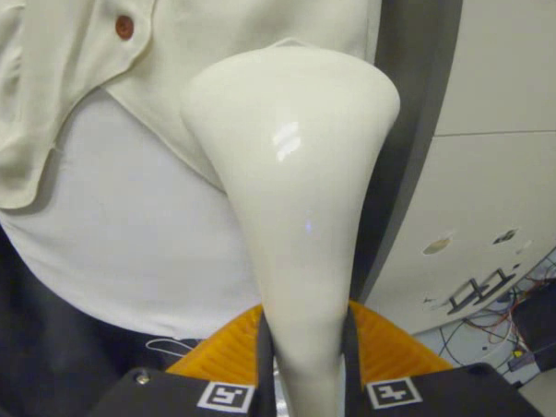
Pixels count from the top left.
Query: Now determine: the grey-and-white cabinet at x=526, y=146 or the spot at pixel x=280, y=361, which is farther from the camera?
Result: grey-and-white cabinet at x=526, y=146
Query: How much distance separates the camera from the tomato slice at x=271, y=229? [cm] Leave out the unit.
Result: no tomato slice in this image
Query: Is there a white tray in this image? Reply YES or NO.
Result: NO
